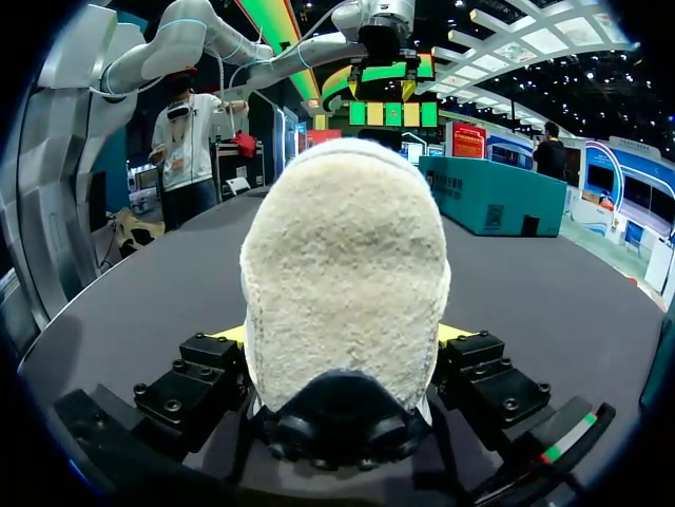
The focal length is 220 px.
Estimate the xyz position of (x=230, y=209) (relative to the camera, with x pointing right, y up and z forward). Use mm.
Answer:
(-299, 88, 539)

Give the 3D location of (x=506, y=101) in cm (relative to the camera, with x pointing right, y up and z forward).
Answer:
(499.9, 429.0, 440.2)

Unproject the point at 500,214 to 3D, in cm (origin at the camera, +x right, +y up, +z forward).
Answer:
(29.6, 5.2, 34.3)

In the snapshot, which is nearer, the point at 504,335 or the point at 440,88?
the point at 504,335

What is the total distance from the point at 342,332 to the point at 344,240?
0.024 metres

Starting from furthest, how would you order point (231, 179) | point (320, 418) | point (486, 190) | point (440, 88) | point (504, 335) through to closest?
point (440, 88) → point (231, 179) → point (486, 190) → point (504, 335) → point (320, 418)

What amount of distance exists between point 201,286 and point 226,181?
6.535 feet

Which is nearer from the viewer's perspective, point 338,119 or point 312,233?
point 312,233

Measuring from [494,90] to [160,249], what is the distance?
769.4cm

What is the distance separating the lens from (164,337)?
126 millimetres

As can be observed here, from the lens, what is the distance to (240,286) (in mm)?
209

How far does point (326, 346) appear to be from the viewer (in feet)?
0.178

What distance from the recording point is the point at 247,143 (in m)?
2.022

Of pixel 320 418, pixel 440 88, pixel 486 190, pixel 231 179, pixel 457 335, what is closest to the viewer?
pixel 320 418

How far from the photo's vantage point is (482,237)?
0.353 meters

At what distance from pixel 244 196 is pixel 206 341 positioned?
0.740 m

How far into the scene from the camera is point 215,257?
0.269m

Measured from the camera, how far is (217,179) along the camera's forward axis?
1752mm

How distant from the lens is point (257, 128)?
4.192 metres

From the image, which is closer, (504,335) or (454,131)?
(504,335)

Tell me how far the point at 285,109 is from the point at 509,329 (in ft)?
19.746

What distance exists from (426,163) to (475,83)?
6.663 meters

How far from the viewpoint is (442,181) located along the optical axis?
0.496m
